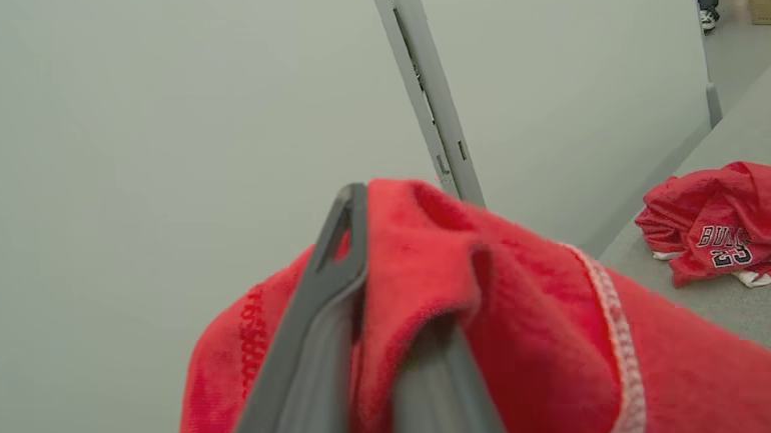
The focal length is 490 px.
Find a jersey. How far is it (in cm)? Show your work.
Location: (730, 224)
Edge pixels: (727, 164), (727, 274)
Size in the image = 274 - 164 = 110 px
Real size ≈ 11.8 cm
Depth = focal length · real size / size in the image = 490 · 11.8 / 110 = 52.6 cm
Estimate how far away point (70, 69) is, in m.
0.495
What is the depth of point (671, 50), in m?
1.219
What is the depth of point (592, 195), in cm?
105.5
